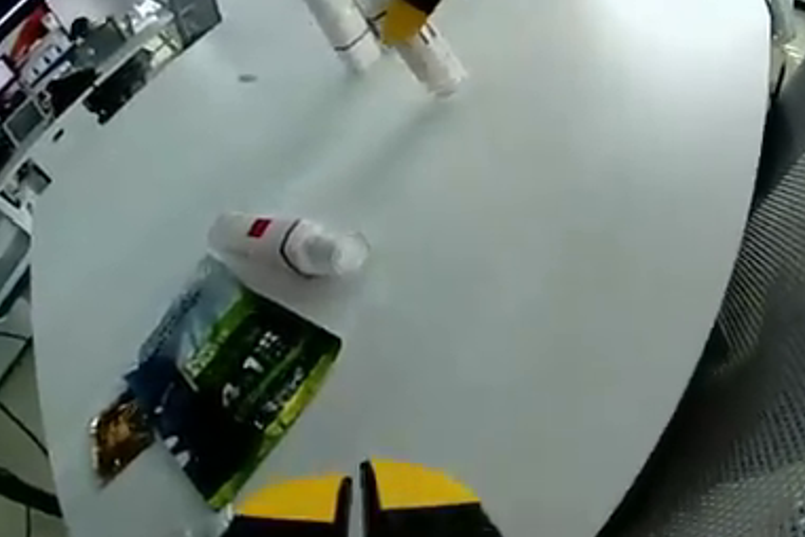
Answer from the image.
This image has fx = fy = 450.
The small white bottle at [296, 244] measures three centimetres across.
